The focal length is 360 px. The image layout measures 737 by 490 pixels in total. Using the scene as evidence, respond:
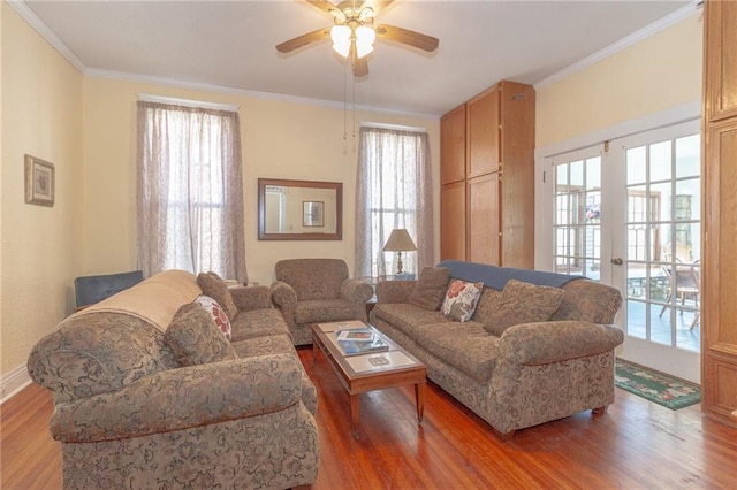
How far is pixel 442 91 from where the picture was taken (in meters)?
4.36

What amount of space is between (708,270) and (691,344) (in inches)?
34.7

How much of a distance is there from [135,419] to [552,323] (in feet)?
6.87

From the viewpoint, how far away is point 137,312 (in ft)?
5.24

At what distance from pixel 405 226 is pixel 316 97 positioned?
6.72ft

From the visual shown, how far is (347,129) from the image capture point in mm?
4785

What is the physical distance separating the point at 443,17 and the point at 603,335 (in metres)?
2.59

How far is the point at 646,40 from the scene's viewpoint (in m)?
3.07

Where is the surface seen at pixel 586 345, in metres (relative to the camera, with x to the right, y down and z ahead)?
(1.28, 0.59, 2.10)

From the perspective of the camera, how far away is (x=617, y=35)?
3139 millimetres

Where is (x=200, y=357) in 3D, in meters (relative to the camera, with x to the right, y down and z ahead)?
(-0.73, 0.49, 1.56)

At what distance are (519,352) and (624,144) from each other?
99.9 inches

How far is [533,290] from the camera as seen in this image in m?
2.49

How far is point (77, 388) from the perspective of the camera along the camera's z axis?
1317mm

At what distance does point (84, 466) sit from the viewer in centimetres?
134

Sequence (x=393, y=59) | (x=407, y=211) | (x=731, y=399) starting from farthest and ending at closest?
(x=407, y=211)
(x=393, y=59)
(x=731, y=399)

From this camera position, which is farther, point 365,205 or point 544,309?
point 365,205

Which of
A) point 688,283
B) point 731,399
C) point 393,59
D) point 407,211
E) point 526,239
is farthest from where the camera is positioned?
point 407,211

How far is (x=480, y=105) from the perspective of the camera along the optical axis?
439 cm

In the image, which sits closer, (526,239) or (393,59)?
(393,59)

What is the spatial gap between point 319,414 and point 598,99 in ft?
12.4

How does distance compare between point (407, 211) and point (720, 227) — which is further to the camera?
point (407, 211)

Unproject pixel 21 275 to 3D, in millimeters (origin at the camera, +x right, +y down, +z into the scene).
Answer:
(-2656, 233, 2750)
